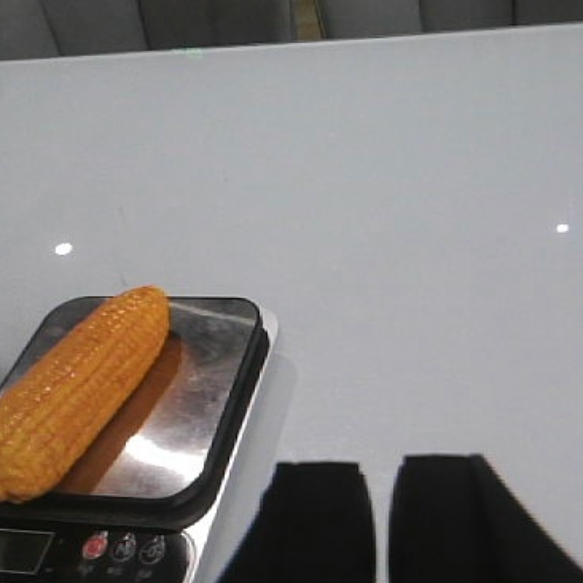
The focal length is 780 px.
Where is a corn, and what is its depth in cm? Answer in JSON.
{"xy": [40, 426], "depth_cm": 36.2}
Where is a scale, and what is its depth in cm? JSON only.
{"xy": [101, 553], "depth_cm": 36.5}
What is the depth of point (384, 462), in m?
0.413
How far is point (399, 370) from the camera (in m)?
0.462
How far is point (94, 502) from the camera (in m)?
0.376
